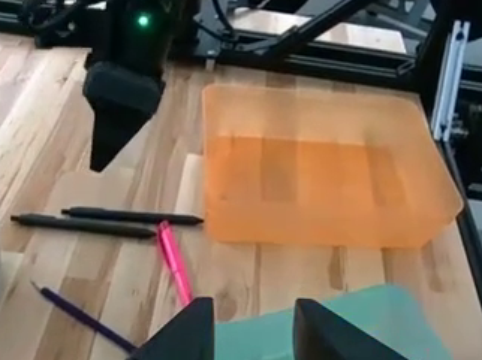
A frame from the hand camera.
1. Suppose the black pen @ (32, 220) is pushed on its left side, camera view. Does it slide toward the pink pen @ (165, 235)?
yes
2. Seen from the wrist camera, if a straight sideways move brings the gripper against the pink pen @ (165, 235), which side of the pink pen @ (165, 235), left or right, gets touched?
right
